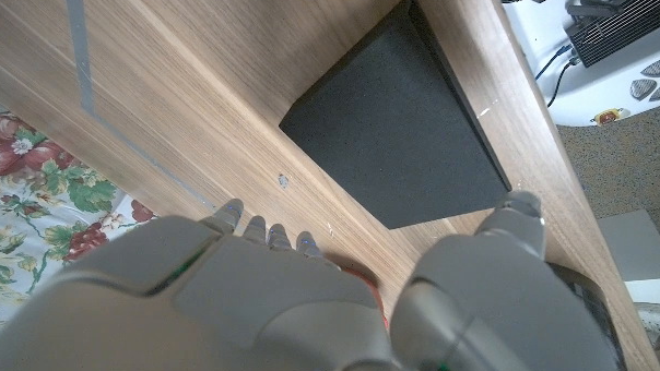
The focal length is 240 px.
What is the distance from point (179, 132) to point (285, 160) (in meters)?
0.164

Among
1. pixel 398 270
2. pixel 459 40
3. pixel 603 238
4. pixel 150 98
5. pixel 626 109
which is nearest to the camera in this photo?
pixel 459 40

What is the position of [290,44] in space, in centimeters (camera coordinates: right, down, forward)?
(-3.2, -10.7, 20.5)

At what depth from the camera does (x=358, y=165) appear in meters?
0.226

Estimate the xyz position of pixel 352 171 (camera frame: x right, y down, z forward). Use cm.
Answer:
(2.2, -1.2, 23.5)

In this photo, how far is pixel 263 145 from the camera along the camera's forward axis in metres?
0.302

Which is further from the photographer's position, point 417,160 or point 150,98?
point 150,98

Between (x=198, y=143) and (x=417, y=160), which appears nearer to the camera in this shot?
(x=417, y=160)

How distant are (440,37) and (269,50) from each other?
0.137 m

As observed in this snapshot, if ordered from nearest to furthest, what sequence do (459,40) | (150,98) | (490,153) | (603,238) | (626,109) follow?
1. (459,40)
2. (490,153)
3. (603,238)
4. (150,98)
5. (626,109)

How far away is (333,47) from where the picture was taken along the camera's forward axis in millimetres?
194

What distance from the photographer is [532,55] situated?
0.602 metres

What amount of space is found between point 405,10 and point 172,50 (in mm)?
234

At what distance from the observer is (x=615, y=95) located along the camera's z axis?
1.782 ft

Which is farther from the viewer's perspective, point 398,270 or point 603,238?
point 398,270

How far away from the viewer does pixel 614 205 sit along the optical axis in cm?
102.1

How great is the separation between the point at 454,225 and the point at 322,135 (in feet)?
0.587

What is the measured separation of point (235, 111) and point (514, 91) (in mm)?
259

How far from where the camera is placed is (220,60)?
0.242 metres

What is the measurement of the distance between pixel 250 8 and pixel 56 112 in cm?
47.9

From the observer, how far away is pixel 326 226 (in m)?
0.375

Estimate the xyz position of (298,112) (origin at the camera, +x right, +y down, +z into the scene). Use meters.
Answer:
(-0.026, -0.055, 0.206)

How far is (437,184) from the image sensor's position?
215 mm
